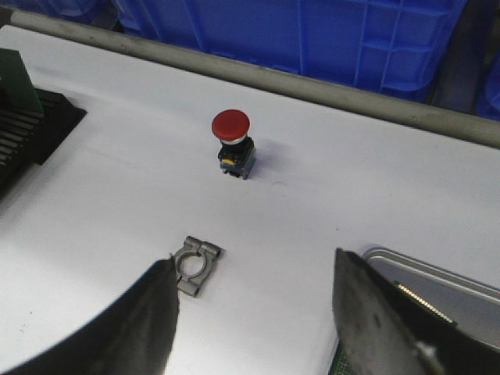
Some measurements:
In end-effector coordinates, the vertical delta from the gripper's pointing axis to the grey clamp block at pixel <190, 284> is 14.8 cm down.
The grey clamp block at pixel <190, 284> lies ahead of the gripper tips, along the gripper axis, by 20.3 cm.
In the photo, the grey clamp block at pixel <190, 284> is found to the left of the gripper.
